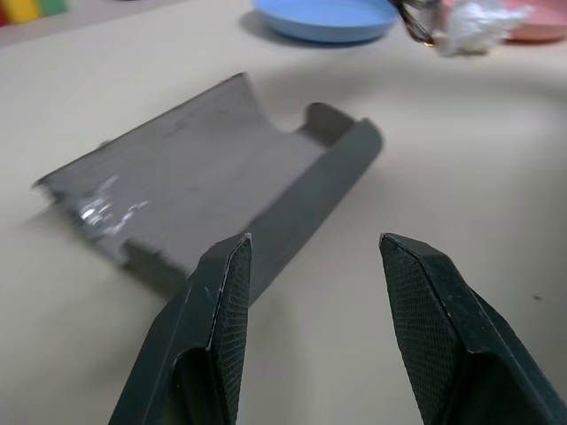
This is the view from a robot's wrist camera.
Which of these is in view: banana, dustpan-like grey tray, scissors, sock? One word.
Tray
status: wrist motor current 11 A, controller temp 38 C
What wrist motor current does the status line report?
The wrist motor current is reported as 11 A.
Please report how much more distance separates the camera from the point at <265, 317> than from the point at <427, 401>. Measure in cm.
7.4 cm
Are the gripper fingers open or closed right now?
The gripper fingers are open, with a clear gap between them.
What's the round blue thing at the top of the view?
It looks like a blue plate or shallow dish, only partly in frame.
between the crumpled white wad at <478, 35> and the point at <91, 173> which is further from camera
The crumpled white wad at <478, 35>
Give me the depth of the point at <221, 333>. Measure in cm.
6.5 cm
